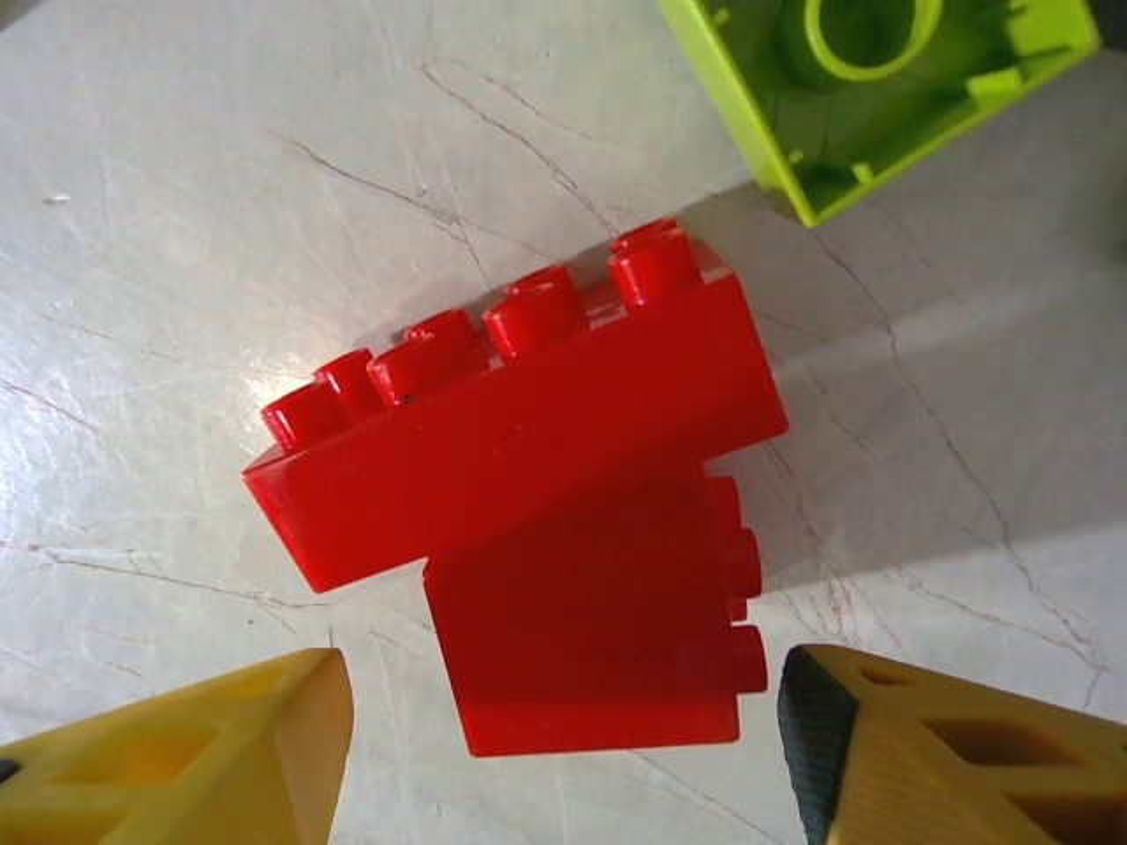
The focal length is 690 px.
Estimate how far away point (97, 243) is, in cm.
10.8
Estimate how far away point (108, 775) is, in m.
0.066
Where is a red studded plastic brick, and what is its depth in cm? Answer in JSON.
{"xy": [419, 449], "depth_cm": 8.2}
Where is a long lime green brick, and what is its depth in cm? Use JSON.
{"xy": [928, 78], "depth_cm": 8.4}
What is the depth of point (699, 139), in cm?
9.5
